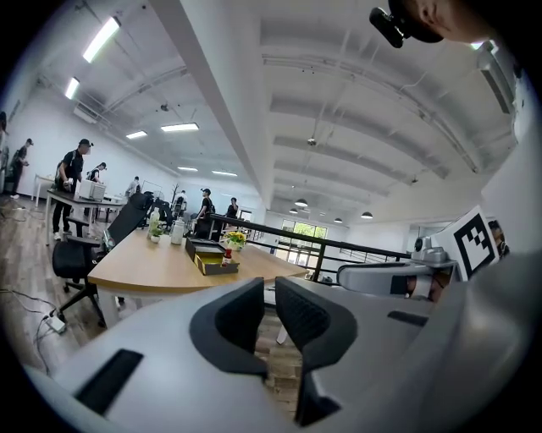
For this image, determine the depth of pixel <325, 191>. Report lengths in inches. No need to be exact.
About 222 inches
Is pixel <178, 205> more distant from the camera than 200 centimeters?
Yep
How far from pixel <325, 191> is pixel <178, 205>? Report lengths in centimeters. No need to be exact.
About 614 centimeters
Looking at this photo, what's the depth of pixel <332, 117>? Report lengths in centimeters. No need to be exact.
About 219 centimeters
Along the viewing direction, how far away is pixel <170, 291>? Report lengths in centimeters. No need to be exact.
About 33 centimeters
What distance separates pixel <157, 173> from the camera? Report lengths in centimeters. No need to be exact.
About 422 centimeters
